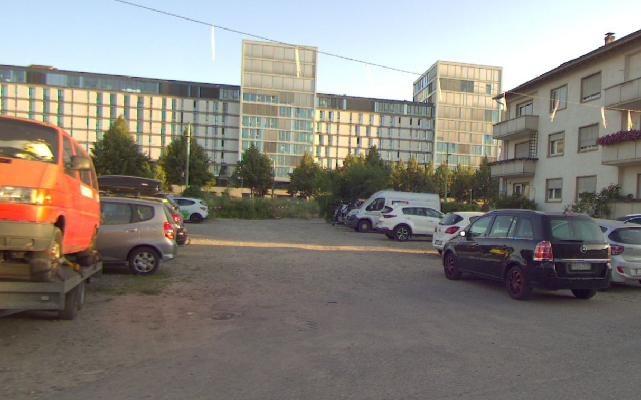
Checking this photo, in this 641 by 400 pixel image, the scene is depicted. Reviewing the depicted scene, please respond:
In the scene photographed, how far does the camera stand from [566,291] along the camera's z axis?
9.54m

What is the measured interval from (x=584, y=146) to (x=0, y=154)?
2842cm

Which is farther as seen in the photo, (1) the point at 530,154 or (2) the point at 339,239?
(1) the point at 530,154

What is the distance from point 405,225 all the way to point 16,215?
1878 centimetres

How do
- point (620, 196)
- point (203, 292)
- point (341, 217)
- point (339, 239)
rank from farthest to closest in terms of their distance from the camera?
1. point (341, 217)
2. point (620, 196)
3. point (339, 239)
4. point (203, 292)

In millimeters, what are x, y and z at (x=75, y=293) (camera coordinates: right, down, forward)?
(-3469, 1306, 7987)

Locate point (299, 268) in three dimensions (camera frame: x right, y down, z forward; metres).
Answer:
(-0.45, 1.49, 11.95)

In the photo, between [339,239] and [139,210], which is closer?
[139,210]

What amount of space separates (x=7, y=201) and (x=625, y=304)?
9011 mm

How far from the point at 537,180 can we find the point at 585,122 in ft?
18.3

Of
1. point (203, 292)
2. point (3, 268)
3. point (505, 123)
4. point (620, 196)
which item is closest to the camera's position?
point (3, 268)

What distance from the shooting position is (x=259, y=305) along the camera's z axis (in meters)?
8.09

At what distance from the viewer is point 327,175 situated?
136 ft

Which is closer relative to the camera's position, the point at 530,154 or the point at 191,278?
the point at 191,278

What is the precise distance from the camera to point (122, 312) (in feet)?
25.1

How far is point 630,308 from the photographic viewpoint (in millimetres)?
8035

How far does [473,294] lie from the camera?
9063mm

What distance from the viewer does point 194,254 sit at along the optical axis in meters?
14.1

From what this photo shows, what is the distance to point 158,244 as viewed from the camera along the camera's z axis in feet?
36.9

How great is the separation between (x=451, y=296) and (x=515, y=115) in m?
28.5

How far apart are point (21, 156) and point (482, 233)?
26.2 ft

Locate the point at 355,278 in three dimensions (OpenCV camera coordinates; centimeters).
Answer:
(75, 159, 1084)

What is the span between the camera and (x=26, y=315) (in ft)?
23.3
